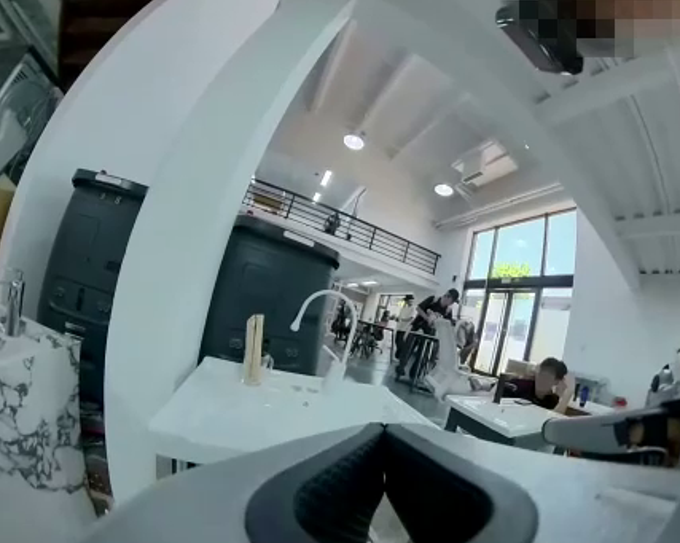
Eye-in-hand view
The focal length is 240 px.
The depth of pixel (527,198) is 4444 millimeters.
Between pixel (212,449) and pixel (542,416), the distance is 1456 millimeters.
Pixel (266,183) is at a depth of 5587 millimeters.
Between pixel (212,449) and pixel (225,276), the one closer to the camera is pixel (212,449).
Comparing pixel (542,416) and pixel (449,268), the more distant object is pixel (449,268).
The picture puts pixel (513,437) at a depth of 624 millimeters.
